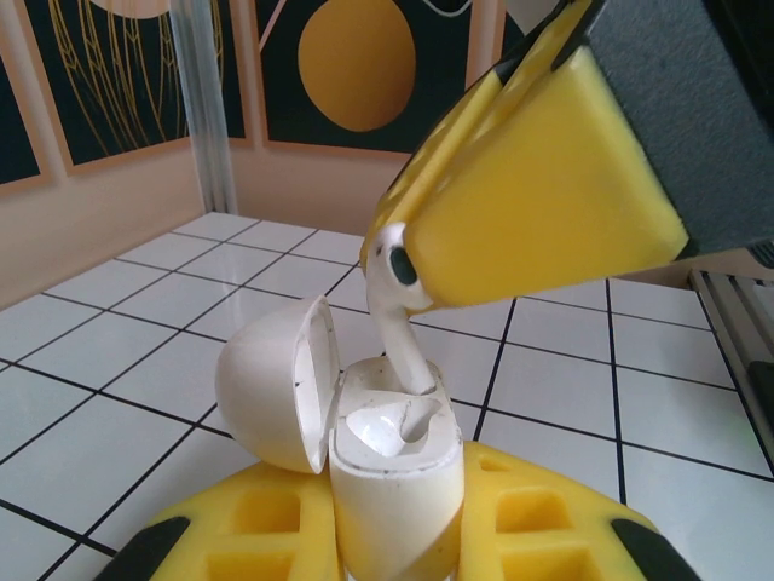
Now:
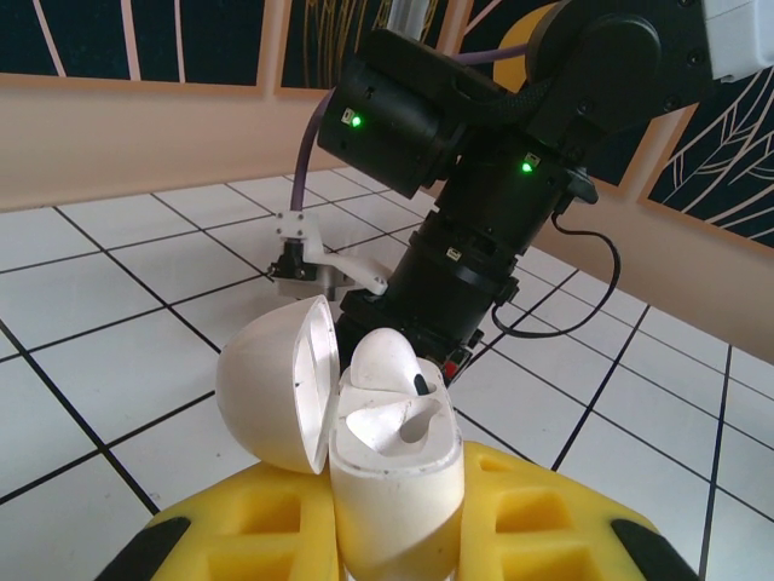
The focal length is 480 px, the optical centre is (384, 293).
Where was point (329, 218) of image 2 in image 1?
[173, 291]
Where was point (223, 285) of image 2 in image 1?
[45, 427]
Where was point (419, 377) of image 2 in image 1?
moved
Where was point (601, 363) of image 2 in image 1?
[489, 349]
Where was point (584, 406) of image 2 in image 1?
[479, 407]
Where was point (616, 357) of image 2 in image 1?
[502, 336]
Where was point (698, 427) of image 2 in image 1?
[594, 382]
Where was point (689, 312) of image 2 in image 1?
hidden
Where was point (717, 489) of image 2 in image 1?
[624, 445]
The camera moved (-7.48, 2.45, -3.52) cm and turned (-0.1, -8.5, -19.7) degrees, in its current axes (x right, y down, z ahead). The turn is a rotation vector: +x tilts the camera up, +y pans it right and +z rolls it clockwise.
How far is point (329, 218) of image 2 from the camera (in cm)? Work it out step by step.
In image 1: (173, 291)
Lens distortion: small
With the camera's turn undone = (173, 291) rotated by (0.1, 8.5, 19.7) degrees = (264, 235)
Parallax in x = 264 - 329 = -65 px
Pixels from centre = 264 - 384 = -120 px
Depth = (focal length * move right - pixels from centre * move ahead) / parallax = (480 * (-7.48) - (-120) * (-3.52)) / (-65) = (-3590.4 - 422.4) / (-65) = -4012.8 / (-65) = 61.7 cm
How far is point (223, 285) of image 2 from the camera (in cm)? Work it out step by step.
In image 1: (45, 427)
Lens distortion: small
With the camera's turn undone = (45, 427) rotated by (0.1, 8.5, 19.7) degrees = (119, 314)
Parallax in x = 119 - 223 = -104 px
Pixels from centre = 119 - 384 = -265 px
Depth = (focal length * move right - pixels from centre * move ahead) / parallax = (480 * (-7.48) - (-265) * (-3.52)) / (-104) = (-3590.4 - 932.8) / (-104) = -4523.2 / (-104) = 43.5 cm
